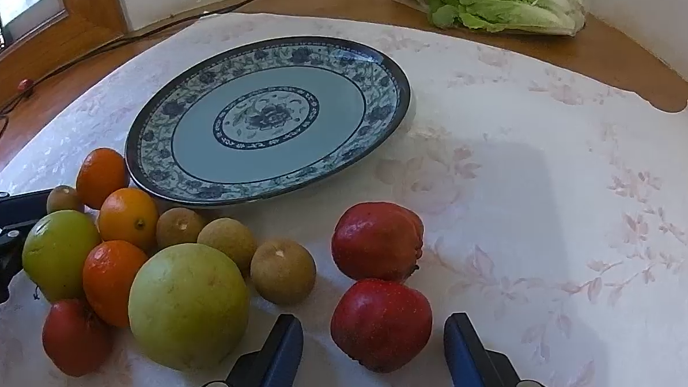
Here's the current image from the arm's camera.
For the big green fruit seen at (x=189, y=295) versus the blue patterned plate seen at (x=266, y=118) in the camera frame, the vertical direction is down.
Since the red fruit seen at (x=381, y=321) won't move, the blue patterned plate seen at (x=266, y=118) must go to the right in the image to meet it.
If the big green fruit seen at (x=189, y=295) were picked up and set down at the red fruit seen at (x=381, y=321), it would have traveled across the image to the right.
